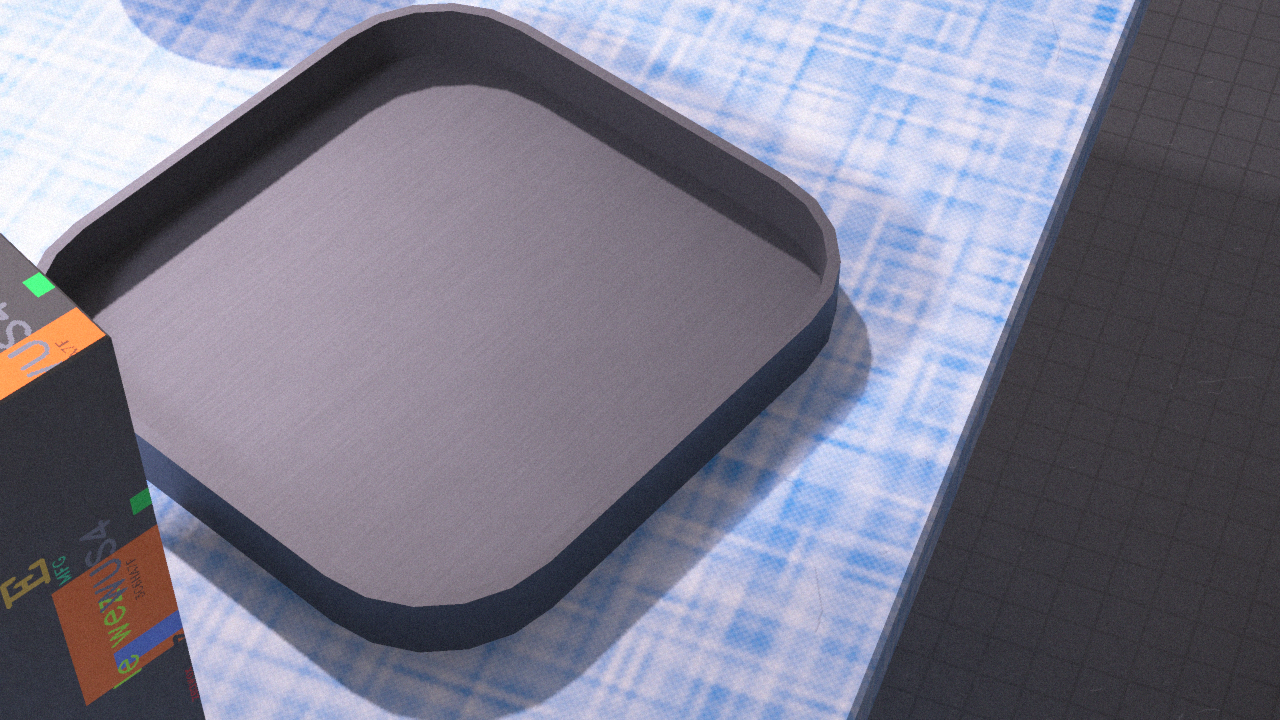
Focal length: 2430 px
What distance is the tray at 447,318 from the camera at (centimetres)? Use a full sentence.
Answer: From where the picture was taken, the tray at 447,318 is about 81.6 cm away.
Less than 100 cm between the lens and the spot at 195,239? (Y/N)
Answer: Y
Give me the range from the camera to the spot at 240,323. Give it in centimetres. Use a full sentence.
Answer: The range from the camera to the spot at 240,323 is 81.4 cm.
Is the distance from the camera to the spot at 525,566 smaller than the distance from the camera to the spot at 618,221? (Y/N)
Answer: Y
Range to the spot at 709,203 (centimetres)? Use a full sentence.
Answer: The spot at 709,203 lies at roughly 85.1 cm from the camera.
